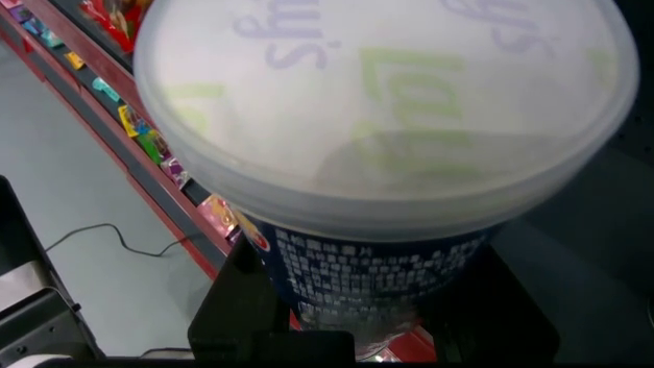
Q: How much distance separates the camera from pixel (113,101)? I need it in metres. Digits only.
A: 1.00
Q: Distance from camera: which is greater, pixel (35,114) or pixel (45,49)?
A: pixel (35,114)
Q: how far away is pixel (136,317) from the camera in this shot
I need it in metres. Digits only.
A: 1.16
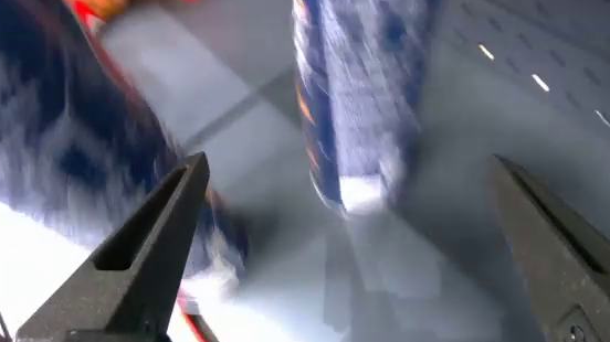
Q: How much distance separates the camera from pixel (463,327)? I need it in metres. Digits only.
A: 0.20
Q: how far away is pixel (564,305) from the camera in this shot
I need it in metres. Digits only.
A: 0.08
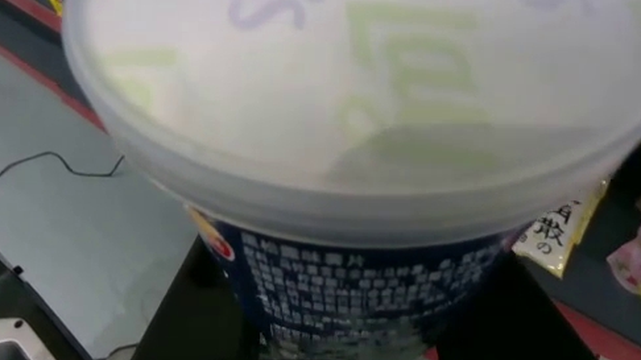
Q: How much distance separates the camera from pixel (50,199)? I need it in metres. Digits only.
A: 1.37
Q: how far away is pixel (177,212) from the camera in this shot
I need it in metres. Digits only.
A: 1.31
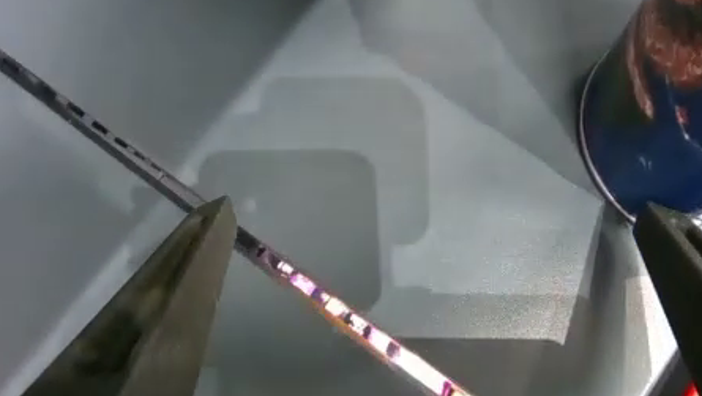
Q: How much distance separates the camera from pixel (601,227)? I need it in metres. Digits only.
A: 0.13
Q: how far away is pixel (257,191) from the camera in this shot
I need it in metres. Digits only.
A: 0.15
